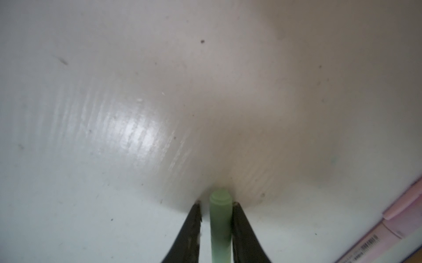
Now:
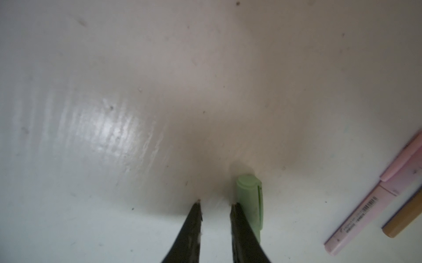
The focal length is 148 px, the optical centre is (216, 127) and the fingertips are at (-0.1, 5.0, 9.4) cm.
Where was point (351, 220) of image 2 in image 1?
[348, 258]
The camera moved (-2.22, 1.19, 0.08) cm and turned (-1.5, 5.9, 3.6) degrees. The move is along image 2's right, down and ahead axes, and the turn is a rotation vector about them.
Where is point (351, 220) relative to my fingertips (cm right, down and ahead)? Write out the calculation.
In image 1: (348, 258)
Lens distortion: small
Corrected for the turn = (348, 258) rotated by (1.5, -5.9, -3.6) degrees = (327, 234)
Shift in x = 327 - 351 = -24 px
Pixels from centre = 327 - 216 = 111 px
Depth = (focal length * move right - pixels from centre * move ahead) / shift = (148 * (-2.22) - 111 * 0.08) / (-24) = (-328.56 - 8.88) / (-24) = -337.44 / (-24) = 14.1 cm
Right of the camera ≈ 12.8 cm
Down from the camera ≈ 8.3 cm
From the fingertips = (right, down, depth) - fingertips = (12.8, 8.3, 14.1) - (-0.1, 5.0, 9.4) = (12.9, 3.3, 4.7) cm
If I closed now, would that point be between the fingertips? no
